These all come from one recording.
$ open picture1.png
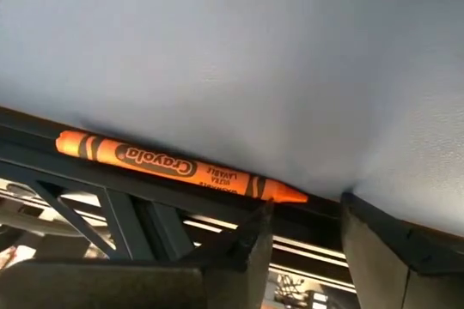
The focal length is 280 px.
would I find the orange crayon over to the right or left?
left

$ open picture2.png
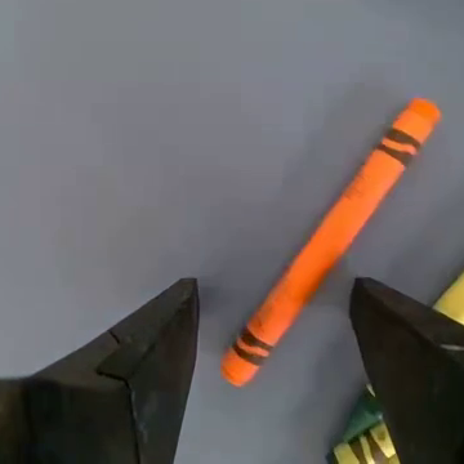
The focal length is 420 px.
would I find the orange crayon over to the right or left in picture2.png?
right

